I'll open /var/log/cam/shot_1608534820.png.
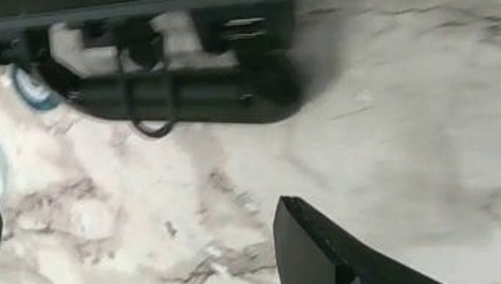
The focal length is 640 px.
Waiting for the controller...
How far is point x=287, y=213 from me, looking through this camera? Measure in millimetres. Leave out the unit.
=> 135
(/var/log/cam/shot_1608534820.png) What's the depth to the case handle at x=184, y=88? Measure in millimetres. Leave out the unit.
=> 269
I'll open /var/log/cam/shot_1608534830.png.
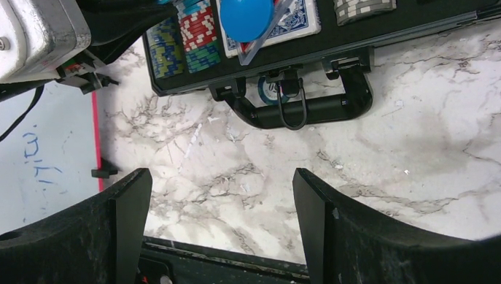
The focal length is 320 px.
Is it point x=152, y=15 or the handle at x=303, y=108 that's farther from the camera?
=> handle at x=303, y=108
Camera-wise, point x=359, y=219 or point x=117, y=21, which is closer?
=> point x=359, y=219
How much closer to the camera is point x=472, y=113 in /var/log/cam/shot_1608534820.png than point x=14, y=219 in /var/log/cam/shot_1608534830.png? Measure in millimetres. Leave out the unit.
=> 271
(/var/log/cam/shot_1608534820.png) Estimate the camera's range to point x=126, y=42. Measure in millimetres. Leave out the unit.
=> 249
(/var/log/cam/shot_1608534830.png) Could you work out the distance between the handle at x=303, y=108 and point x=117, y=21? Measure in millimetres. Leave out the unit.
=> 172
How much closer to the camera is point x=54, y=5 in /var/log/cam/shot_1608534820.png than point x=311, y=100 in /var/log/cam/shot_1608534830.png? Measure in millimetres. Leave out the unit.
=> 46
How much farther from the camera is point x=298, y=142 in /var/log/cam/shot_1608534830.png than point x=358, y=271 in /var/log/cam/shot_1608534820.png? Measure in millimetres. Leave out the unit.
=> 234
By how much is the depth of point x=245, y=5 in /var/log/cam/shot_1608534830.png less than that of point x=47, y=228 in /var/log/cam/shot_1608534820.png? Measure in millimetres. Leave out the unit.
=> 140
